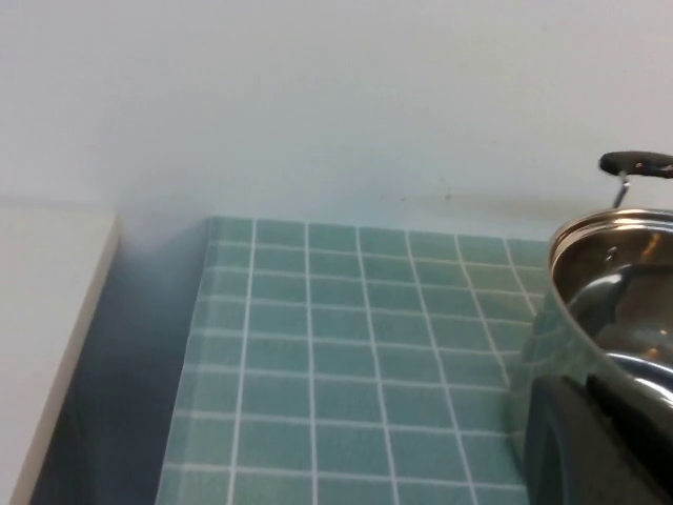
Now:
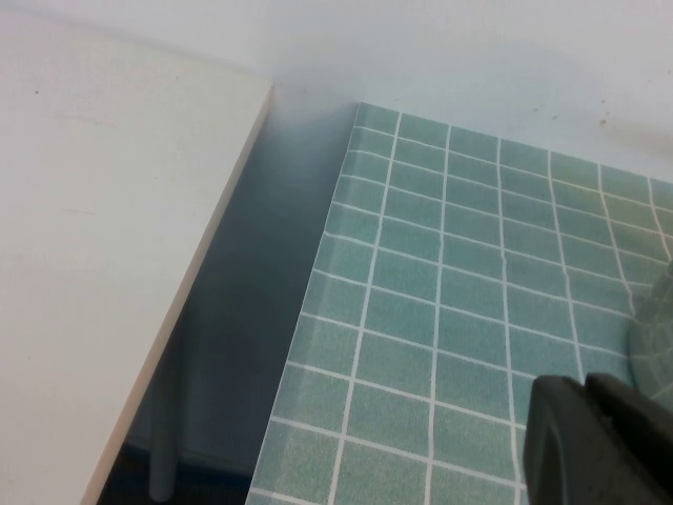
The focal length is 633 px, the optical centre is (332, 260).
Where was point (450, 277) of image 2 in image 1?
[323, 387]
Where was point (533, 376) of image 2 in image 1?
[419, 478]
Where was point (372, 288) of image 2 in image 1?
[242, 419]
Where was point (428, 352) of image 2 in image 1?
[308, 478]
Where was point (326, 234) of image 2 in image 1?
[186, 369]
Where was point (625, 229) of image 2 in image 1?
[488, 297]
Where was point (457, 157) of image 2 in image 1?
[318, 254]
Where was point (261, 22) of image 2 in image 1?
[93, 156]
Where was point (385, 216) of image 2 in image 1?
[249, 335]
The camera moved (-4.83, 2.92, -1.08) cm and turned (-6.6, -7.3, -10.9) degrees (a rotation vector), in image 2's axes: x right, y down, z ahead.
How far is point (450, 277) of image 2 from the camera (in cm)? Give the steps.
Same point in image 1: (323, 387)
Lens distortion: small
Without the rotation = (323, 387) rotated by (6.6, 7.3, 10.9) degrees = (386, 317)
Shift in x = 386 − 450 = -64 px
Pixels from centre = 386 − 332 = 54 px
Depth = (focal length × move right − pixels from centre × move ahead) / shift = (633 × (-4.83) − 54 × (-1.08)) / (-64) = (-3057.39 − (-58.32)) / (-64) = -2999.07 / (-64) = 46.9 cm
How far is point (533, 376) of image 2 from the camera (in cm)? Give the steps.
Same point in image 1: (419, 478)
Lens distortion: small
Without the rotation = (419, 478) rotated by (6.6, 7.3, 10.9) degrees = (462, 423)
Shift in x = 462 − 533 = -71 px
Pixels from centre = 462 − 332 = 130 px
Depth = (focal length × move right − pixels from centre × move ahead) / shift = (633 × (-4.83) − 130 × (-1.08)) / (-71) = (-3057.39 − (-140.4)) / (-71) = -2916.99 / (-71) = 41.1 cm
